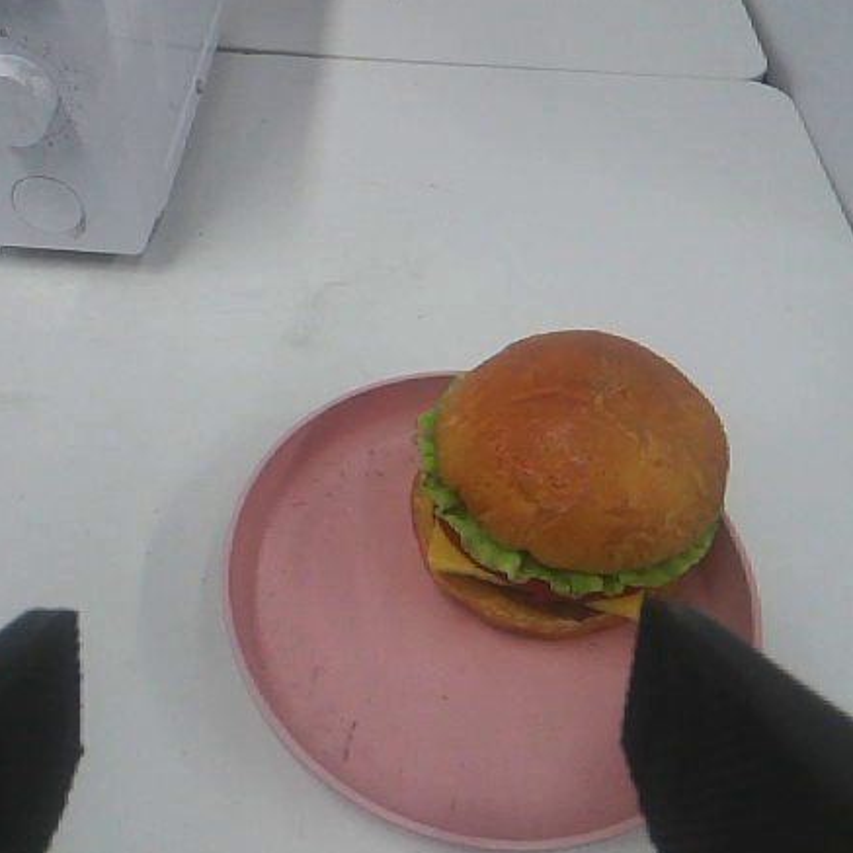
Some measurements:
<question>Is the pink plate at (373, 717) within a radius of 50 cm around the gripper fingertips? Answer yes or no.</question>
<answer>yes</answer>
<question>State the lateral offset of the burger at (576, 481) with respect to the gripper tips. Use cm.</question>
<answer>right: 7.9 cm</answer>
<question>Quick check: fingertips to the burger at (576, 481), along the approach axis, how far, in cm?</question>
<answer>19.7 cm</answer>
